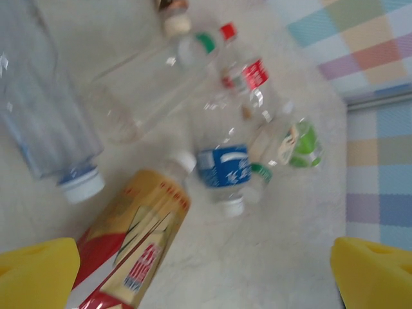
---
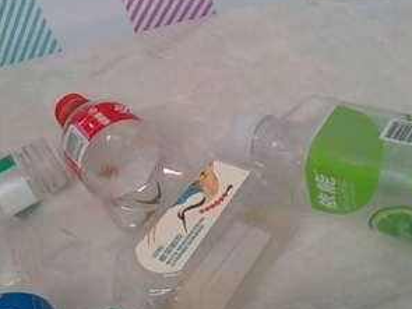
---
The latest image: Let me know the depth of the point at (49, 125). 19.5 inches
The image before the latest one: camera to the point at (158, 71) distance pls 9.2 inches
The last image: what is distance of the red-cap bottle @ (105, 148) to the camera 13.9 inches
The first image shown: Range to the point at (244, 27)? 17.6 inches
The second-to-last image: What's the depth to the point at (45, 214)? 8.4 inches
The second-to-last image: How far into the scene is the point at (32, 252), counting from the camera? 3.1 inches
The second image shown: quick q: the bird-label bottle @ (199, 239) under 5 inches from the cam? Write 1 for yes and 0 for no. 0
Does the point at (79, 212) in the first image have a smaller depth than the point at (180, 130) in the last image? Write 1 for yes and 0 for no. 1
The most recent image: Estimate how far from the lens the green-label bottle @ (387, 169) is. 11.2 inches
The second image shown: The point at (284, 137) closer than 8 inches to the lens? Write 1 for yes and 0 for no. 0
